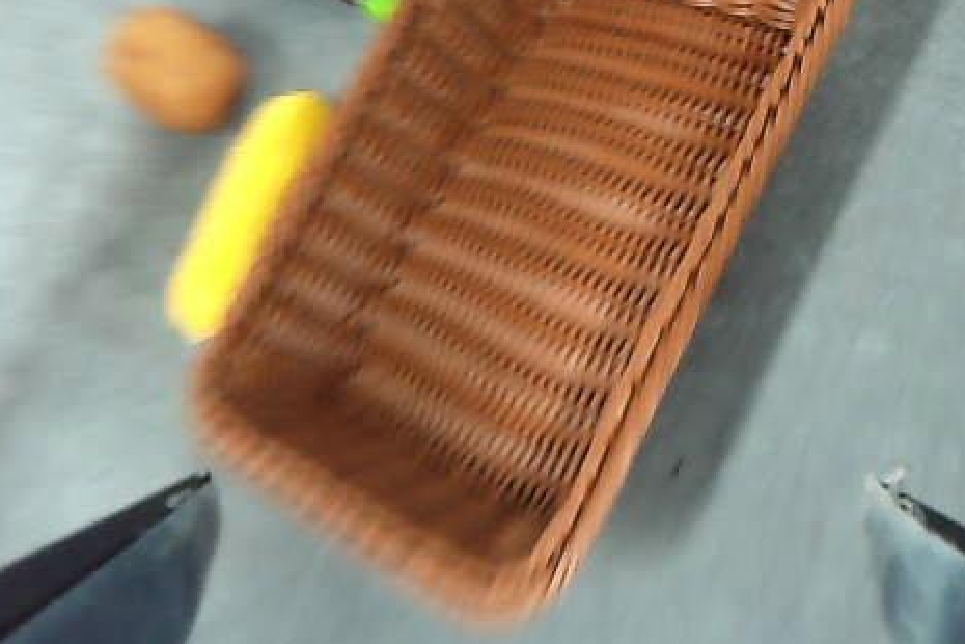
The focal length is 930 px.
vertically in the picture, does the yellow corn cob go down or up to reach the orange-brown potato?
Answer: Up
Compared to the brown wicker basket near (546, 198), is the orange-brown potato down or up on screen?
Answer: Up
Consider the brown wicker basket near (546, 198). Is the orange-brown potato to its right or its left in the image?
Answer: Left
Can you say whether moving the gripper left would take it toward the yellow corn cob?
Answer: Yes
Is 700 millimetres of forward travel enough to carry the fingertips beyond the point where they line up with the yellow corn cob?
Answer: Yes
